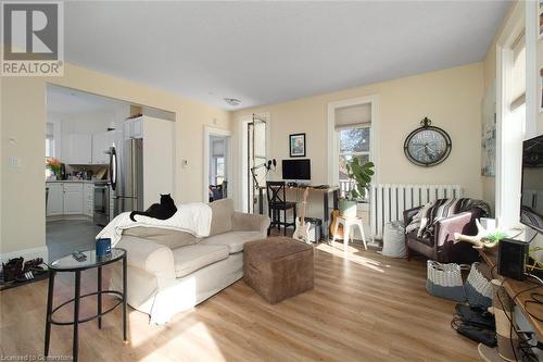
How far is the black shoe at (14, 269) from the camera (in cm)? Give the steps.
Opposite edges: (12, 258), (12, 281)
Actual span across the view ≈ 24.3 cm
Apparent span = 281 - 258 = 23 px
Focal length ≈ 250 px
Depth = focal length · actual span / apparent span = 250 · 24.3 / 23 = 264.1 cm
